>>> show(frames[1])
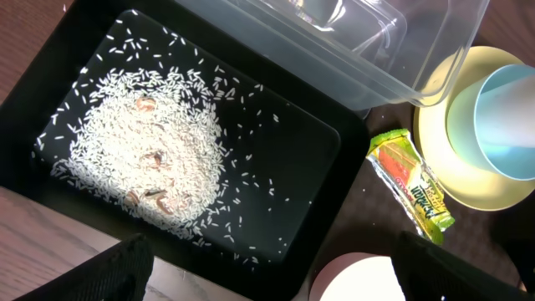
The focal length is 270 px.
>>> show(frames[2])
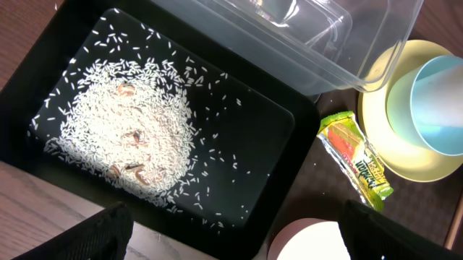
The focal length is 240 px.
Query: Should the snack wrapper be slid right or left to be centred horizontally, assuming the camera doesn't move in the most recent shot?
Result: left
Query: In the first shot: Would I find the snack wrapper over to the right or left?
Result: right
